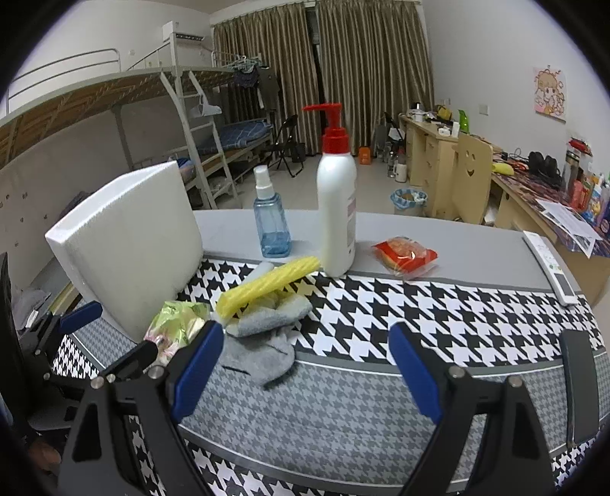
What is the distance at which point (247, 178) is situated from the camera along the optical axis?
2.93m

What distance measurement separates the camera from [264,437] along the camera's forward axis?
151 millimetres

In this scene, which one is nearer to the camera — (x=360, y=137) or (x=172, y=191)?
(x=172, y=191)

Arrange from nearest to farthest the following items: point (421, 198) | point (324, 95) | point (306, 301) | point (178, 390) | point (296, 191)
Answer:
point (178, 390) < point (306, 301) < point (421, 198) < point (296, 191) < point (324, 95)

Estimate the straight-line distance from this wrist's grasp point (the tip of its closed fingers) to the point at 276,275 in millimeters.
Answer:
101

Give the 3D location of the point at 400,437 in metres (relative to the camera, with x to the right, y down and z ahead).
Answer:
(0.077, 0.145, 0.137)

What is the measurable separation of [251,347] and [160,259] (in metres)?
0.16

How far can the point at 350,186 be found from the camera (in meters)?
0.23

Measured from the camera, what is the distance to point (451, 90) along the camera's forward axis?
5.872 feet

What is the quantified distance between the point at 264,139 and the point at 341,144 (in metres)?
3.35

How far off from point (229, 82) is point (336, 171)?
3736 millimetres

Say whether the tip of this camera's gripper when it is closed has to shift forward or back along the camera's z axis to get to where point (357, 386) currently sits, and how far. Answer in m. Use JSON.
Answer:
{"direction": "forward", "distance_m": 0.053}

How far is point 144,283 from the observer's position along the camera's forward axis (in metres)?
0.23

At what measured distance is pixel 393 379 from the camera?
18.2 centimetres

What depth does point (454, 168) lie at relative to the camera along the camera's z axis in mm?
1042

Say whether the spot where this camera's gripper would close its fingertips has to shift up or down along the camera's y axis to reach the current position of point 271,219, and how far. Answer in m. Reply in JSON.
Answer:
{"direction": "up", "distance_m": 0.090}

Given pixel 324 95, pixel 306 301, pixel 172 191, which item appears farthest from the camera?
pixel 324 95

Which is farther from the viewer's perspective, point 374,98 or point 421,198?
point 374,98

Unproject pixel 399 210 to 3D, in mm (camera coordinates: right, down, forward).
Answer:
(679, -356, 1569)

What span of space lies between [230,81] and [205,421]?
12.639ft

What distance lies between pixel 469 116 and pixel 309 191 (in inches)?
75.21

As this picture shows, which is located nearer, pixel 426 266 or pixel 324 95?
pixel 426 266

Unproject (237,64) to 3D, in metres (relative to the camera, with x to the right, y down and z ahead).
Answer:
(-0.843, -2.432, 2.057)

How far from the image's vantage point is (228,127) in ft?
10.04

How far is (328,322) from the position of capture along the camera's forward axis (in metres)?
0.24

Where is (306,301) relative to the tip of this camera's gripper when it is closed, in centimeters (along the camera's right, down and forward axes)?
(0.0, 0.5, 9.9)

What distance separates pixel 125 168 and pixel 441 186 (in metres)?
3.01
